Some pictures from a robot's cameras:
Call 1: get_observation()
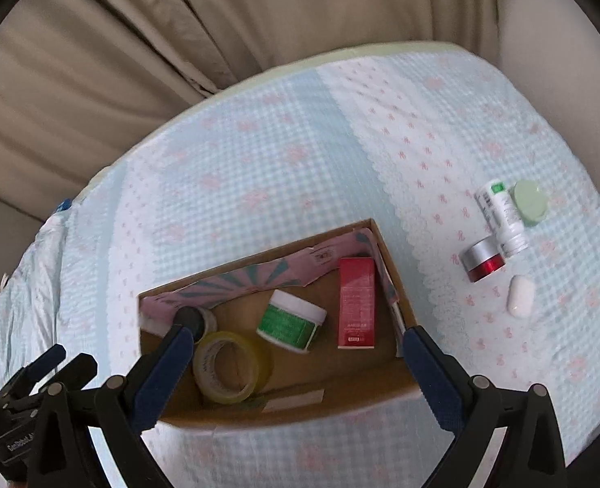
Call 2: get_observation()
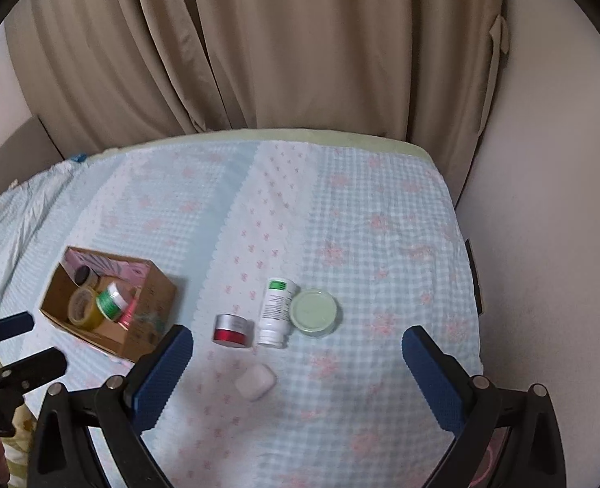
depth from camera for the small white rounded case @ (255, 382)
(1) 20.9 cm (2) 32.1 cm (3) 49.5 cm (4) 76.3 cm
2
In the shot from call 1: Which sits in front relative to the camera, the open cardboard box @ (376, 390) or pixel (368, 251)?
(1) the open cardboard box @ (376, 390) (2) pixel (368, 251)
1
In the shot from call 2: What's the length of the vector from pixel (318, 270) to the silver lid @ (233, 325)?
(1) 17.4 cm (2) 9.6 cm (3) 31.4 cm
1
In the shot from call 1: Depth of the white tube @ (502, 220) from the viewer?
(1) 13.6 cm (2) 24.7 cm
2
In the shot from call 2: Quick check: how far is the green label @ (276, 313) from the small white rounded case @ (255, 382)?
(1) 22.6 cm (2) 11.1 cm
2
